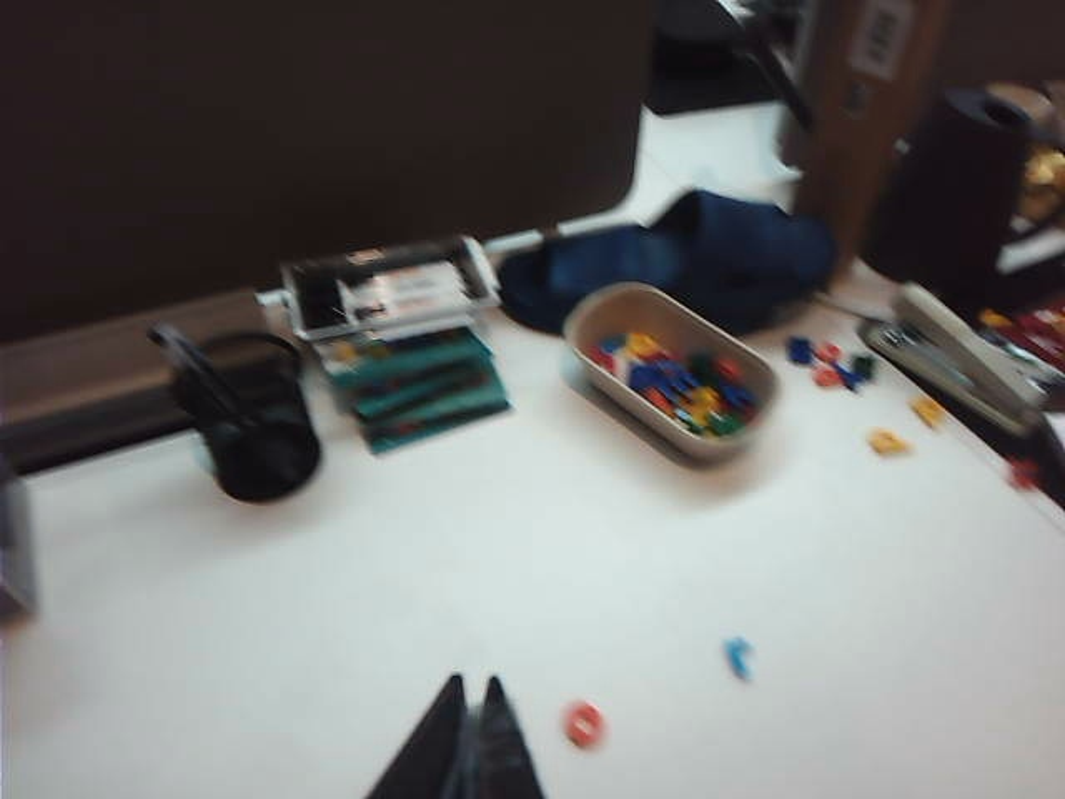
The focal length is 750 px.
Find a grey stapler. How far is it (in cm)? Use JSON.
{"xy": [1000, 382], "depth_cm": 66.1}
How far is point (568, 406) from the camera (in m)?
0.682
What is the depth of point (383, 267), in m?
0.698
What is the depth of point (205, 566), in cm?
56.0
